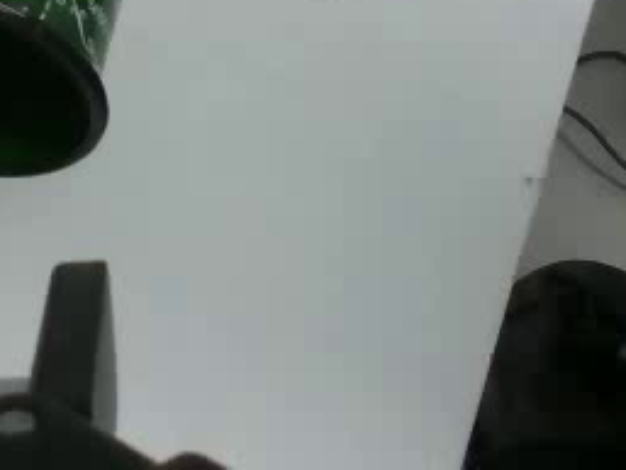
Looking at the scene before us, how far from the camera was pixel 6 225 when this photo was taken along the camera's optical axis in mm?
498

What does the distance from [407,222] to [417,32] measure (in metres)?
0.079

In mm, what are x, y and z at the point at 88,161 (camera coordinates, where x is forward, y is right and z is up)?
(516, -79, 26)

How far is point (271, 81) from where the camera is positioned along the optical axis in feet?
1.799

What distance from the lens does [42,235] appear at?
0.502 metres

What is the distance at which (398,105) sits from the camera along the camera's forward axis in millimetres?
562

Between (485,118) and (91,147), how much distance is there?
201 mm

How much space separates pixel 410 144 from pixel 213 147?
0.077 meters

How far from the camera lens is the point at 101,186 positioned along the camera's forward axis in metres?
0.515

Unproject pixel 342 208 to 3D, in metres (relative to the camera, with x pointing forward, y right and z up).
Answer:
(0.541, 0.011, 0.010)

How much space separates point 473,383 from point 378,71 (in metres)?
0.122

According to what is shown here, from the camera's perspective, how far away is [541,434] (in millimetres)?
927

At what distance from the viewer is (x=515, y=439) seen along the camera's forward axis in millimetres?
927

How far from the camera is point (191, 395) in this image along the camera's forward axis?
19.76 inches

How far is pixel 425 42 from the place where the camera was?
57.5 centimetres

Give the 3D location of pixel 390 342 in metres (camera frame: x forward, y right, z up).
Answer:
(0.531, 0.027, -0.038)
